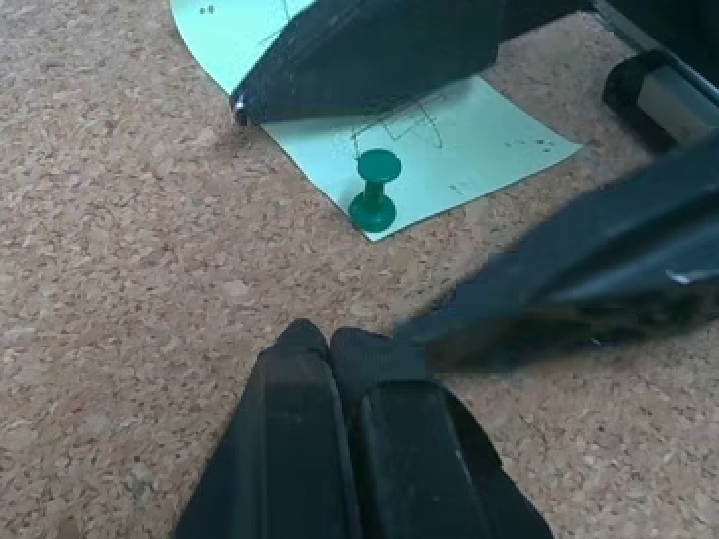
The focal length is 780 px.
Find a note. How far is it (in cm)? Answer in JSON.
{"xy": [425, 127], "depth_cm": 14.6}
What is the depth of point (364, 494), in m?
0.066
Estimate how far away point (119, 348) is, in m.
0.106
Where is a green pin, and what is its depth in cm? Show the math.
Position in the image: (374, 186)
Endpoints: (367, 232), (385, 151)
Size in pixels = sqrt((385 - 367)**2 + (232 - 151)**2) = 83 px
Physical size ~ 1.3 cm
Depth = focal length * physical size / size in pixels = 780 * 1.3 / 83 = 12.2 cm
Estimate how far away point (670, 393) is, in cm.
11.1
